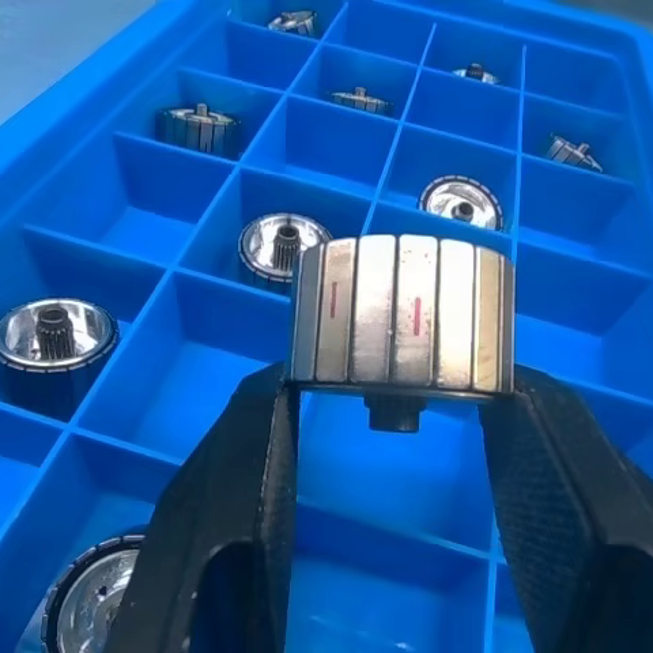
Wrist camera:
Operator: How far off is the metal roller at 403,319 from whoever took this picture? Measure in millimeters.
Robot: 82 mm.
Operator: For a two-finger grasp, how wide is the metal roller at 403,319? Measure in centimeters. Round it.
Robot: 4 cm.
